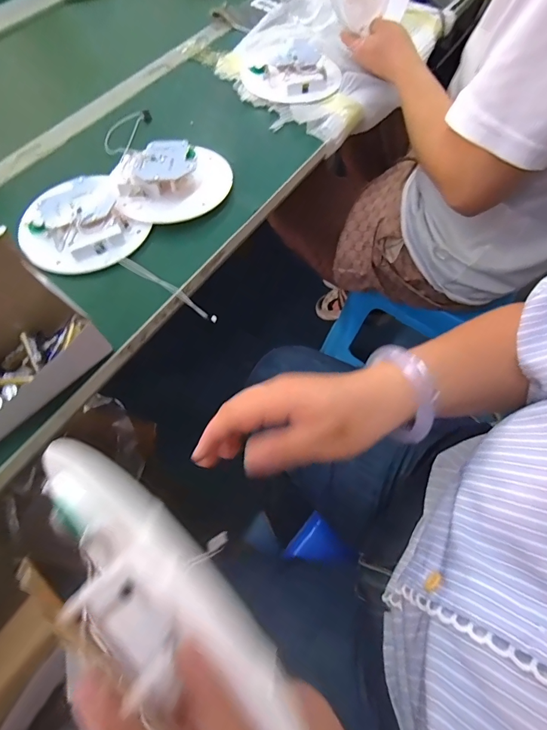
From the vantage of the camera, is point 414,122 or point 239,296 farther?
point 239,296

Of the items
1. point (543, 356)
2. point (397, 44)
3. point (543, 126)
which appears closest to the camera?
point (543, 356)

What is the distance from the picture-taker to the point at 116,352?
385 millimetres

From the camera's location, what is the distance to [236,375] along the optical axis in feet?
3.784

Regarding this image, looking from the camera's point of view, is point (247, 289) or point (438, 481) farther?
point (247, 289)

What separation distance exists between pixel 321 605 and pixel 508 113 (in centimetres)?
53.4

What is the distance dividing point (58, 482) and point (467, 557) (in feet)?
0.703

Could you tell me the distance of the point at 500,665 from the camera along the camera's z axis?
18.1 centimetres

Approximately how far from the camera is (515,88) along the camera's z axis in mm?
347

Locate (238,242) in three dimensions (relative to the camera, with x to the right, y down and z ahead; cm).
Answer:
(-4.2, -14.6, 45.5)

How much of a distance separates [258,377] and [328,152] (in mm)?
335

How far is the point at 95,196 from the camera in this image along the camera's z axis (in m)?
0.439

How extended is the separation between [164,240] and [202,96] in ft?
0.937

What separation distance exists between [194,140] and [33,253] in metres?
0.270

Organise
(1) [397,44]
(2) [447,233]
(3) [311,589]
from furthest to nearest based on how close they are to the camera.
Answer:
1. (2) [447,233]
2. (1) [397,44]
3. (3) [311,589]

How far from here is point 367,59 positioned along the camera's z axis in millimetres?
533

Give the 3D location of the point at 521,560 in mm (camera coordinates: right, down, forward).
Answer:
(130, 103, 201)

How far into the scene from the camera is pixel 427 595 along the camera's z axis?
226 mm

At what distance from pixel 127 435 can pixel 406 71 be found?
729 mm

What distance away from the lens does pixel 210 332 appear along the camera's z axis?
1124 mm

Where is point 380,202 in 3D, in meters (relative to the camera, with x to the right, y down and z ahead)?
(0.187, -0.285, 0.671)

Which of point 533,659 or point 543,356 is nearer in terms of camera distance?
point 533,659

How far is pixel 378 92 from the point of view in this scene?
56.9 centimetres
